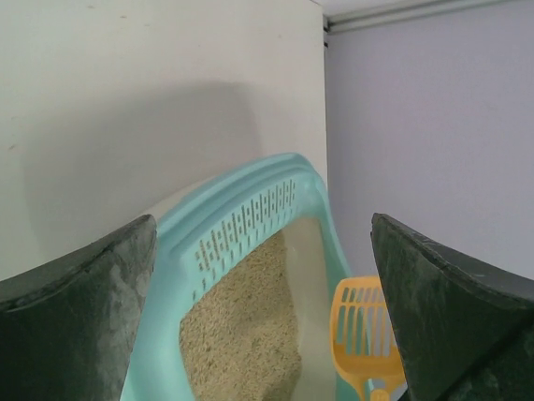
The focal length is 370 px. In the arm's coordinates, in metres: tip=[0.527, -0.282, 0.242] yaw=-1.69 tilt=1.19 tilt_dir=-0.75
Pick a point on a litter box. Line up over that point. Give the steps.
Litter box: at (214, 222)
Going straight down, the gripper lands at: (21, 198)
Gap right in the image ≈ 0.103 m
Gap up in the image ≈ -0.024 m
Image right, in the arm's axes = (cos(yaw), sin(yaw)) = (cos(-1.69), sin(-1.69)) = (-0.119, -0.993)
Image up, in the arm's axes = (-sin(yaw), cos(yaw)) = (0.993, -0.119)
Move = gap right * image right + gap up * image up = 0.103 * (-0.119, -0.993) + (-0.024) * (0.993, -0.119) = (-0.036, -0.099) m
New position = tip + move = (0.527, -0.282) + (-0.036, -0.099) = (0.491, -0.381) m
Length of the move = sqrt((-0.036)^2 + (-0.099)^2) = 0.105 m
Lined up to begin with (within 0.02 m)? 0.105 >= 0.02, so no
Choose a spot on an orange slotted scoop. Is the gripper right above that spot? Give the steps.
Orange slotted scoop: at (362, 337)
Going straight down, the gripper lands at: (21, 198)
Gap right in the image ≈ 0.258 m
Gap up in the image ≈ -0.166 m
Image right, in the arm's axes = (cos(yaw), sin(yaw)) = (cos(-1.69), sin(-1.69)) = (-0.119, -0.993)
Image up, in the arm's axes = (-sin(yaw), cos(yaw)) = (0.993, -0.119)
Move = gap right * image right + gap up * image up = 0.258 * (-0.119, -0.993) + (-0.166) * (0.993, -0.119) = (-0.196, -0.236) m
New position = tip + move = (0.527, -0.282) + (-0.196, -0.236) = (0.331, -0.518) m
Length of the move = sqrt((-0.196)^2 + (-0.236)^2) = 0.307 m
Lined up (within 0.02 m)? 0.307 >= 0.02, so no
